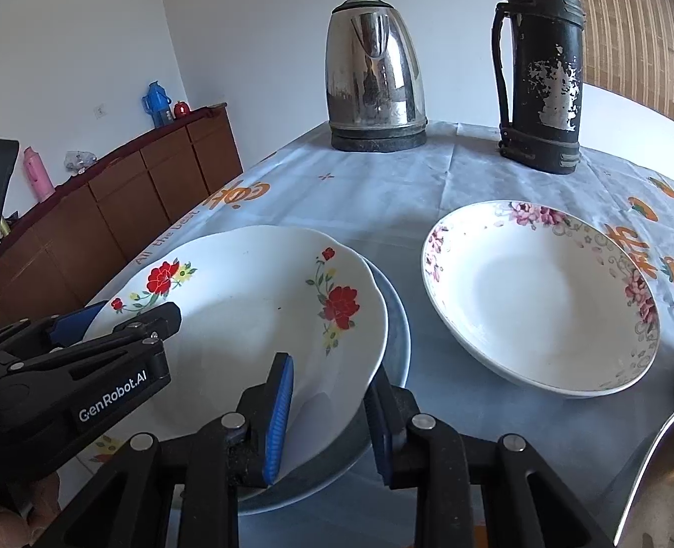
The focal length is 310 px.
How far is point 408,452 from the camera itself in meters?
0.068

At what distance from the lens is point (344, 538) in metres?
0.092

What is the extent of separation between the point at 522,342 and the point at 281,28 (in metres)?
2.046

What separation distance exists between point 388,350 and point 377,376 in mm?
33

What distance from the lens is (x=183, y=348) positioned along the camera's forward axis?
0.160 meters

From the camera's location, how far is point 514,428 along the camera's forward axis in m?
0.118

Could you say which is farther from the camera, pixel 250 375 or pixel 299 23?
pixel 299 23

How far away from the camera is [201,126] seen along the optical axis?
1.820 m

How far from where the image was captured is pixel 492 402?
0.131 meters

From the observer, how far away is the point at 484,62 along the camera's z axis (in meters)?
1.138

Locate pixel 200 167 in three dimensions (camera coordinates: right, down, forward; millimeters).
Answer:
(-955, -760, 1915)

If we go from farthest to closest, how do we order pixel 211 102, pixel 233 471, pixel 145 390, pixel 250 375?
pixel 211 102, pixel 250 375, pixel 145 390, pixel 233 471

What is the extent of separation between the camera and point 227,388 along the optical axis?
0.140 metres

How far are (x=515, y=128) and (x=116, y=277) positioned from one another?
53.4cm

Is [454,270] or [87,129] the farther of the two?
[87,129]

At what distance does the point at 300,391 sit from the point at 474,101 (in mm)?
1687

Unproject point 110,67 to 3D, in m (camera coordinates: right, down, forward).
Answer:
(-1.561, -1.483, 1.325)

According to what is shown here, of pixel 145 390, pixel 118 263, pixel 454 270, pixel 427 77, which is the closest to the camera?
pixel 145 390

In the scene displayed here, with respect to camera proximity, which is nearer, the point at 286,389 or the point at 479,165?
the point at 286,389

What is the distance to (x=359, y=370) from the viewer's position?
0.345ft

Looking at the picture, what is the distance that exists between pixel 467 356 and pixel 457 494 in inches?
4.56

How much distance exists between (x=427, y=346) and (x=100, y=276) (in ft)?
6.069

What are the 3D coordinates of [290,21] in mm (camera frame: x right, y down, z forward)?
(-258, -1524, 1365)
